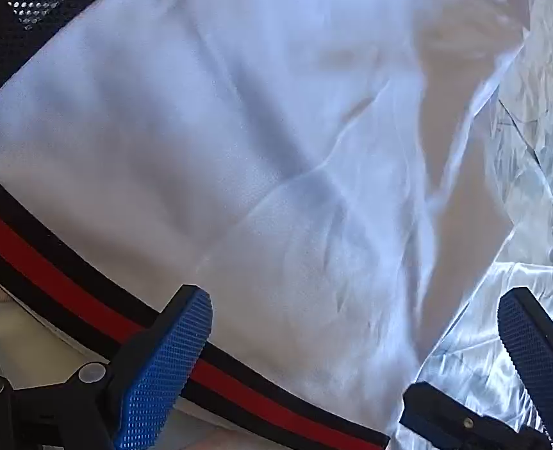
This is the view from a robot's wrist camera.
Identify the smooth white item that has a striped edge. It is a piece of white fabric, possibly a garment, with a black and red striped trim.
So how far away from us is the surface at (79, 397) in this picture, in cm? 6.7 cm
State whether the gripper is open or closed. The gripper is open.
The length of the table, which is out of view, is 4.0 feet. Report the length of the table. 4.0 feet
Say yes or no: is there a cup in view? No, there isn't.
